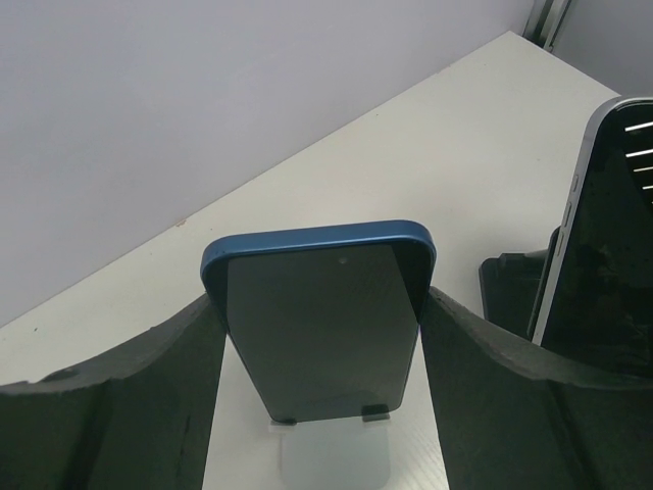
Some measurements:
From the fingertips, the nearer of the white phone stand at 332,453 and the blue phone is the blue phone.
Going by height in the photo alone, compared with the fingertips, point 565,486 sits lower.
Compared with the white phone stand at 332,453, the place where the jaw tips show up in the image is higher.
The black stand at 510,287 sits 18.9 cm from the gripper's fingertips.
